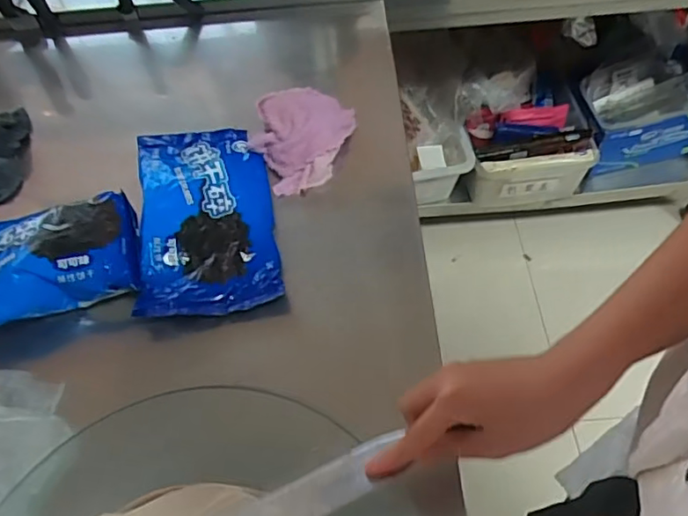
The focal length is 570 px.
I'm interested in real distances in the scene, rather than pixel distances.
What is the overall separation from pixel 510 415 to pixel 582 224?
1496mm

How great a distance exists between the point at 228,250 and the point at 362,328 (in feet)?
0.53

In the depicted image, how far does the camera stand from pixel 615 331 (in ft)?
1.15

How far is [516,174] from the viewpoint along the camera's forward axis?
1337 millimetres

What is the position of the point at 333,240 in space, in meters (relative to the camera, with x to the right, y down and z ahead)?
(-0.012, -0.019, 0.641)

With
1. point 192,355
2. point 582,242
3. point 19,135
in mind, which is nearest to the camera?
point 192,355

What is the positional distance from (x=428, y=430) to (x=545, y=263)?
4.948ft

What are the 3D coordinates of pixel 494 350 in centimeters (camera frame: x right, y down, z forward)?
(39.3, 23.9, 149.2)

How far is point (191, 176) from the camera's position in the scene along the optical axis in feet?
2.13

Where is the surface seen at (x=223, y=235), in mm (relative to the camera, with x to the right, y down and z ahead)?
(-129, -24, 613)

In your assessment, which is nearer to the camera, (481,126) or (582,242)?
(481,126)

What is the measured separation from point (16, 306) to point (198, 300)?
0.563 ft

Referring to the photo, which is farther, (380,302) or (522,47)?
(522,47)

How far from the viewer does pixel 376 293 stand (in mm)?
591

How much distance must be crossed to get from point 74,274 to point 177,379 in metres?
0.14

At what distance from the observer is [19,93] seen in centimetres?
98.5

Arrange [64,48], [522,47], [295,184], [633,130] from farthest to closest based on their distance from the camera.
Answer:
[522,47]
[633,130]
[64,48]
[295,184]

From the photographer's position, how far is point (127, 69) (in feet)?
3.21

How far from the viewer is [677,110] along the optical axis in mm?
1362

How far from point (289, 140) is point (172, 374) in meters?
0.29

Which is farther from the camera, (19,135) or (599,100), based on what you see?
(599,100)

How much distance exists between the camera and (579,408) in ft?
1.12

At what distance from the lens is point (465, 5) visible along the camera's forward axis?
911mm
